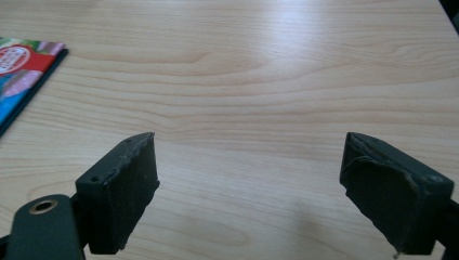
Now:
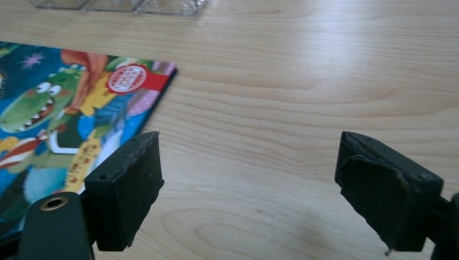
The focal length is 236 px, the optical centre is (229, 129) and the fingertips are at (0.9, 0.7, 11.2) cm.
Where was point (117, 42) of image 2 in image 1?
[6, 24]
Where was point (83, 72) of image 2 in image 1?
out of view
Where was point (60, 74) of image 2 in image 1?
out of view
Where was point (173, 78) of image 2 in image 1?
[63, 59]
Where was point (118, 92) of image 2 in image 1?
out of view
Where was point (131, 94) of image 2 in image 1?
[10, 75]
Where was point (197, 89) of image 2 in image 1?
[86, 68]
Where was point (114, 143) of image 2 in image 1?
out of view
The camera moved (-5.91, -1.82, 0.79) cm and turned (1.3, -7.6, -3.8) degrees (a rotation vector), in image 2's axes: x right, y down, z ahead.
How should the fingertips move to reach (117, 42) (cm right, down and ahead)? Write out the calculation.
Same point in image 1: (6, 24)
Lens distortion: small
With the camera's turn undone = (6, 24) rotated by (-1.3, 7.6, 3.8) degrees = (67, 29)
Parallax in x = 67 - 117 = -50 px
Pixels from centre = 67 - 229 = -162 px
Depth = (focal length * move right - pixels from centre * move ahead) / parallax = (236 * (-5.91) - (-162) * 0.79) / (-50) = (-1394.76 - (-127.98)) / (-50) = -1266.78 / (-50) = 25.3 cm
Right of the camera = (x - centre x) * depth / focal length = (117 - 229) * 25.3 / 236 = -12.0 cm
Down from the camera = (y - centre y) * depth / focal length = (42 - 129) * 25.3 / 236 = -9.3 cm
From the fingertips = (right, down, depth) - fingertips = (-12.0, -9.3, 25.3) - (0.9, 0.7, 11.2) = (-12.9, -10.0, 14.1) cm
If I closed now, would that point be between the fingertips? no
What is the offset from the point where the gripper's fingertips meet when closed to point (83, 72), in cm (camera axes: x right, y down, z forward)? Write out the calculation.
Same point in image 1: out of view, so can't triangulate
Depth ≈ 21.6 cm
Right of the camera ≈ -13.4 cm
Down from the camera ≈ -5.4 cm
From the fingertips = (right, down, depth) - fingertips = (-13.4, -5.4, 21.6) - (0.9, 0.7, 11.2) = (-14.3, -6.1, 10.4) cm
If I closed now, would that point be between the fingertips? no
